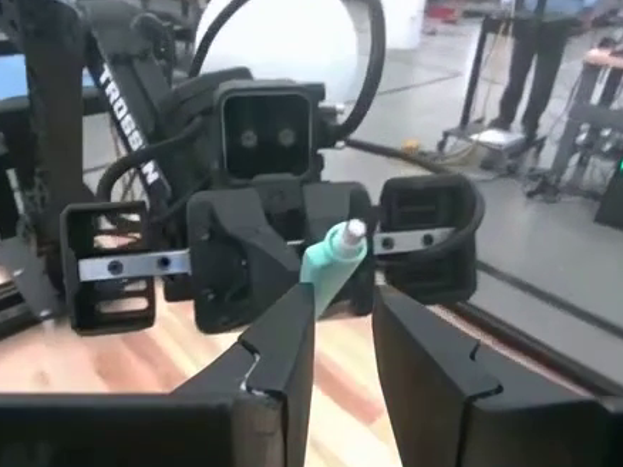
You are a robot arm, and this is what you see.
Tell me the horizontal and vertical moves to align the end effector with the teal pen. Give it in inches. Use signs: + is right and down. [-0.1, -0.4]
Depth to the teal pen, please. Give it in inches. 4.2
